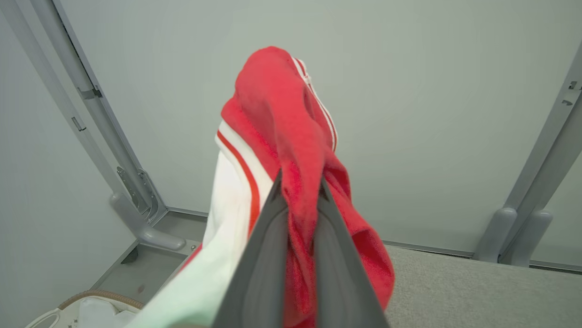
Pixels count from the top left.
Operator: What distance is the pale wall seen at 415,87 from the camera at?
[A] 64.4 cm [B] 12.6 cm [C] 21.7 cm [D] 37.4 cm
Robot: [D]
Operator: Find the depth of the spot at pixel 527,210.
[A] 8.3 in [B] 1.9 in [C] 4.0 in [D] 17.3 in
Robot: [D]
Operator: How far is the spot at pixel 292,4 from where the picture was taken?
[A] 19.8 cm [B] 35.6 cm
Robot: [B]
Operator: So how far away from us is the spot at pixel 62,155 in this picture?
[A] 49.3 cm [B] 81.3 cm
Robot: [A]
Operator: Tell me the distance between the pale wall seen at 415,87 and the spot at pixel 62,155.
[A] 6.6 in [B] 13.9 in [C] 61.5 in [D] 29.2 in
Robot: [D]
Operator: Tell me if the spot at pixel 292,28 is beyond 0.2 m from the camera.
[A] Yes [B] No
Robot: [A]
